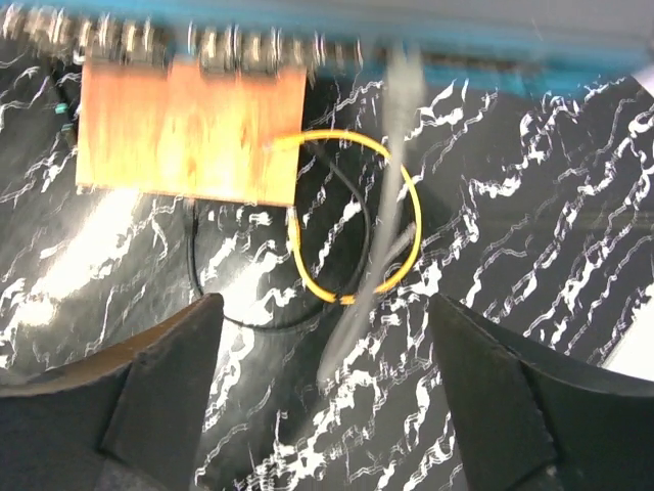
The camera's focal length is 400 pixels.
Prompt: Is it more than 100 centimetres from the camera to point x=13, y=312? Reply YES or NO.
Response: NO

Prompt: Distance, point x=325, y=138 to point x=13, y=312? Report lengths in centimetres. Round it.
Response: 38 centimetres

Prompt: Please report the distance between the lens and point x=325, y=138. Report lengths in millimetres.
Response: 443 millimetres

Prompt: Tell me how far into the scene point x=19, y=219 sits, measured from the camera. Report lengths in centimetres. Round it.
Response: 41 centimetres

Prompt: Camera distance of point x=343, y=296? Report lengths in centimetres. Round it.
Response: 46 centimetres

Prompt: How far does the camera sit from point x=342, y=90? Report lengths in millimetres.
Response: 442 millimetres

